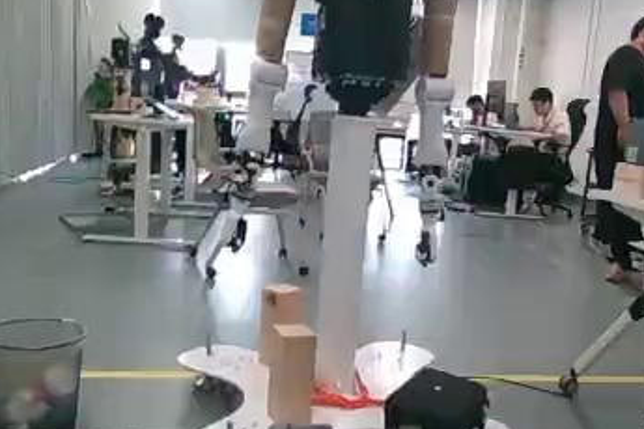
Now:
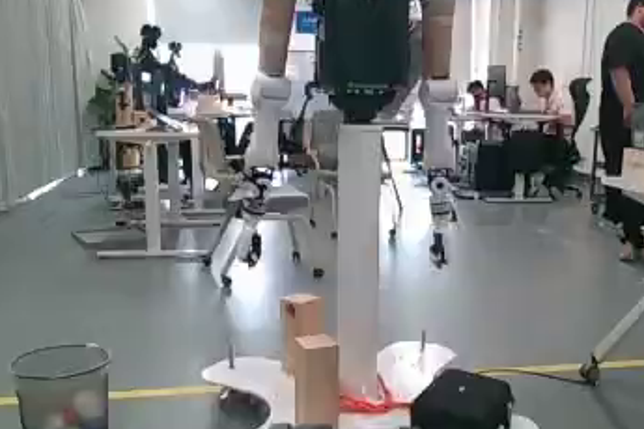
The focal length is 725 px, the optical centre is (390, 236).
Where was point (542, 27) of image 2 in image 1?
[544, 46]
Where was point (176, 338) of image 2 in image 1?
[155, 324]
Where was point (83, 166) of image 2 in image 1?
[76, 152]
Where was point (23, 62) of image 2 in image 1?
[24, 43]
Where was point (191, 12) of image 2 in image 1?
[196, 6]
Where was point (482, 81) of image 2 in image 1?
[482, 95]
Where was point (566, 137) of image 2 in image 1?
[561, 156]
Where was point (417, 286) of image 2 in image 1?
[401, 290]
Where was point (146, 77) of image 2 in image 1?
[146, 64]
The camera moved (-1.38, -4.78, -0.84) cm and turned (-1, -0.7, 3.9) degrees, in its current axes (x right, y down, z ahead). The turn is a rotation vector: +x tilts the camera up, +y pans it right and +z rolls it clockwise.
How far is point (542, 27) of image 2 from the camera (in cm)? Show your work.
Match in image 1: (544, 46)
Lens distortion: small
Corrected for the turn = (544, 46) rotated by (1, 0.7, -3.9) degrees = (540, 21)
Shift in y = 21 − 27 = -6 px, too small to triangulate
Estimated depth ≈ 718.7 cm
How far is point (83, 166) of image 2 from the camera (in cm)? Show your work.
Match in image 1: (76, 152)
Lens distortion: small
Corrected for the turn = (76, 152) rotated by (1, 0.7, -3.9) degrees = (80, 161)
Shift in y = 161 − 166 = -5 px, too small to triangulate
Estimated depth ≈ 812.7 cm
